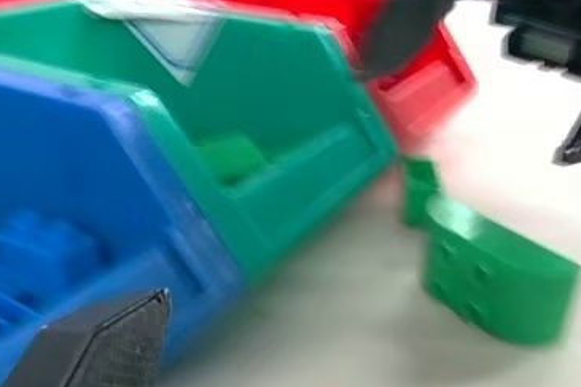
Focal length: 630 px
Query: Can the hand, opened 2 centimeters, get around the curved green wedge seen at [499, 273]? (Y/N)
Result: N.
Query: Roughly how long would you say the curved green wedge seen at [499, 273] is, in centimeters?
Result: 5.5 centimeters.
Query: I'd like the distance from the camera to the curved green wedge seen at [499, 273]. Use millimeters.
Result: 209 millimeters.
